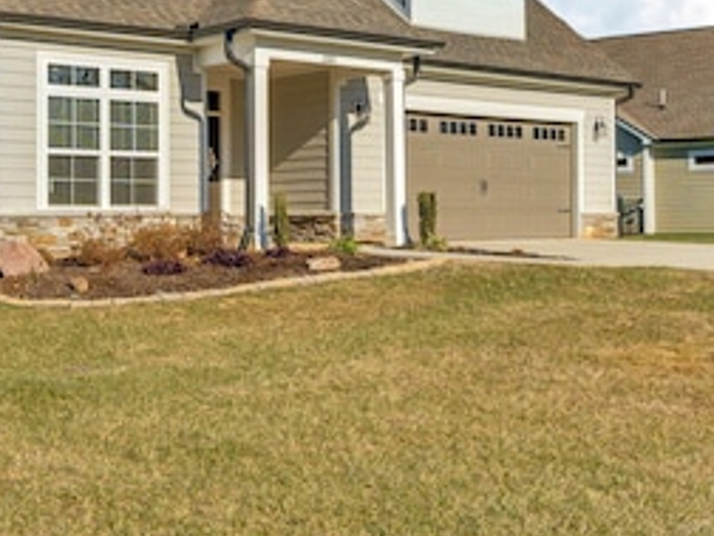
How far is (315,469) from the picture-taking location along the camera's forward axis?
5987 mm

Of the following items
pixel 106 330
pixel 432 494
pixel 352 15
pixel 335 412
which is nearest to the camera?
pixel 432 494

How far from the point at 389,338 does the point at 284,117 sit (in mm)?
9361

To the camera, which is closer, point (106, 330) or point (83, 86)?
point (106, 330)

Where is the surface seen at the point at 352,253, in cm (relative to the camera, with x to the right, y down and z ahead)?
(-7, -19, 1452)

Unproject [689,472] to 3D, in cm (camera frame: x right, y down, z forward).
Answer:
(165, 101, 603)

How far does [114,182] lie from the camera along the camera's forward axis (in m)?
15.2

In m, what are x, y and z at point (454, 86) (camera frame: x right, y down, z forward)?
(1.65, -3.11, 19.54)

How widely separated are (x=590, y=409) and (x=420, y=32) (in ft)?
41.5

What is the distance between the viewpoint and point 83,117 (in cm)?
1480

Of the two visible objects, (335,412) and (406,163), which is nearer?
(335,412)

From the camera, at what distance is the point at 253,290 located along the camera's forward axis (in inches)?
478

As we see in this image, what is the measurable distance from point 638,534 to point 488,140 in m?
15.9

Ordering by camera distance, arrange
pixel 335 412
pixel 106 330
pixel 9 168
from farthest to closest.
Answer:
pixel 9 168 → pixel 106 330 → pixel 335 412

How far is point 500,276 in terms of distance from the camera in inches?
496

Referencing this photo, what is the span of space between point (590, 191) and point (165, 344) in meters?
14.4

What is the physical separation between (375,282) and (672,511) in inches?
287

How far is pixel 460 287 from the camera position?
39.5 ft

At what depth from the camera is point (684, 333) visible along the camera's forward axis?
9.86 metres

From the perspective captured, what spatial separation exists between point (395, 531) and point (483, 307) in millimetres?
6220

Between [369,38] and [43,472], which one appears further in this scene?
[369,38]

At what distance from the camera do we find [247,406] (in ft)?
24.3

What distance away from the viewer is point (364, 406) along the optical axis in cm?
742
